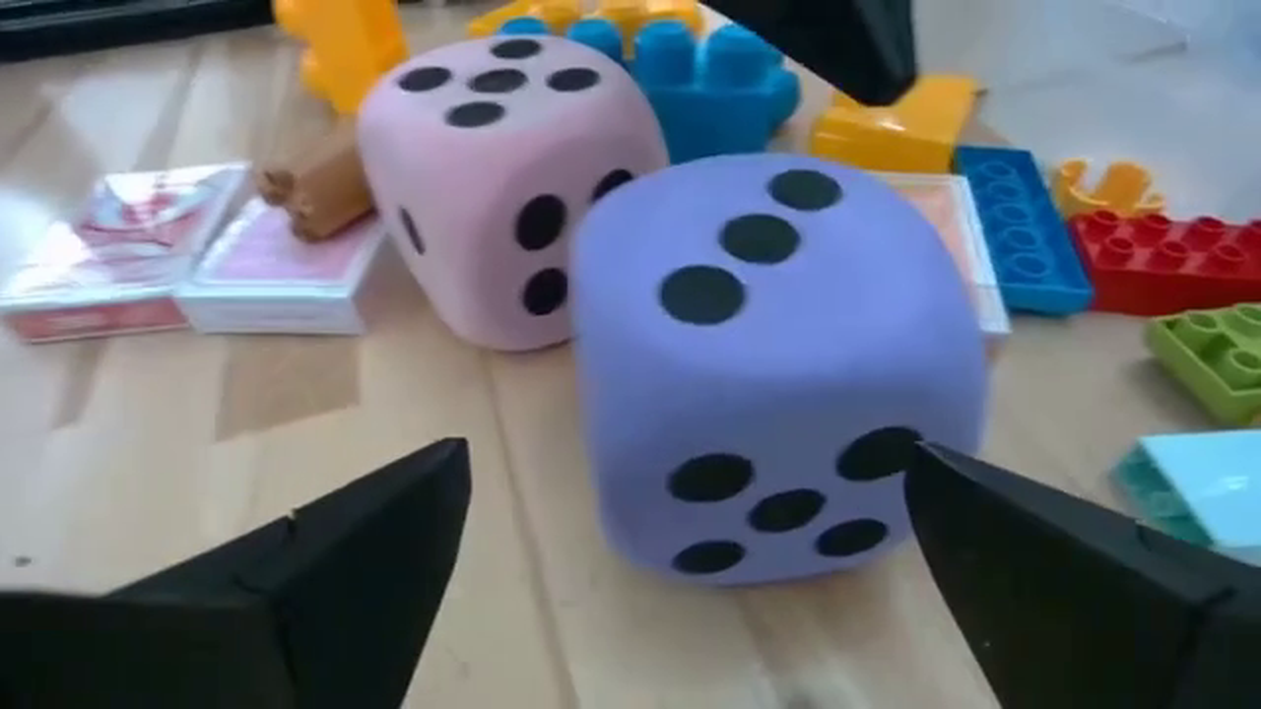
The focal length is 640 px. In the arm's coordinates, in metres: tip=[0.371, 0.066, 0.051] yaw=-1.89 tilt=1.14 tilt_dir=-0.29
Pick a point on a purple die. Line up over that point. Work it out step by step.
Purple die: pixel (781, 347)
Where the gripper would land: (693, 524)
Gap right in the picture: about 0.017 m
Gap up in the picture: about 0.016 m
Picture right, in the arm's axes = (cos(yaw), sin(yaw)) = (cos(-1.89), sin(-1.89)) = (-0.314, -0.949)
Picture up, in the arm's axes = (-sin(yaw), cos(yaw)) = (0.949, -0.314)
Move = gap right * picture right + gap up * picture up = 0.017 * (-0.314, -0.949) + 0.016 * (0.949, -0.314) = (0.010, -0.021) m
New position = tip + move = (0.371, 0.066) + (0.010, -0.021) = (0.381, 0.045) m
Length of the move = sqrt(0.010^2 + (-0.021)^2) = 0.023 m
Already lined up (within 0.02 m)? 0.023 >= 0.02, so no
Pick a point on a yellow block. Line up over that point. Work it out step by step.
Yellow block: pixel (895, 138)
Where the gripper would land: (693, 524)
Gap right in the picture: about 0.094 m
Gap up in the picture: about 0.181 m
Picture right, in the arm's axes = (cos(yaw), sin(yaw)) = (cos(-1.89), sin(-1.89)) = (-0.314, -0.949)
Picture up, in the arm's axes = (-sin(yaw), cos(yaw)) = (0.949, -0.314)
Move = gap right * picture right + gap up * picture up = 0.094 * (-0.314, -0.949) + 0.181 * (0.949, -0.314) = (0.142, -0.146) m
New position = tip + move = (0.371, 0.066) + (0.142, -0.146) = (0.513, -0.080) m
Length of the move = sqrt(0.142^2 + (-0.146)^2) = 0.204 m
Already lined up (within 0.02 m)? 0.204 >= 0.02, so no
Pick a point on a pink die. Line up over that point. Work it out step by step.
Pink die: pixel (509, 127)
Where the gripper would land: (693, 524)
Gap right in the picture: about -0.043 m
Gap up in the picture: about 0.104 m
Picture right, in the arm's axes = (cos(yaw), sin(yaw)) = (cos(-1.89), sin(-1.89)) = (-0.314, -0.949)
Picture up, in the arm's axes = (-sin(yaw), cos(yaw)) = (0.949, -0.314)
Move = gap right * picture right + gap up * picture up = -0.043 * (-0.314, -0.949) + 0.104 * (0.949, -0.314) = (0.112, 0.008) m
New position = tip + move = (0.371, 0.066) + (0.112, 0.008) = (0.483, 0.074) m
Length of the move = sqrt(0.112^2 + 0.008^2) = 0.112 m
Already lined up (within 0.02 m)? 0.112 >= 0.02, so no
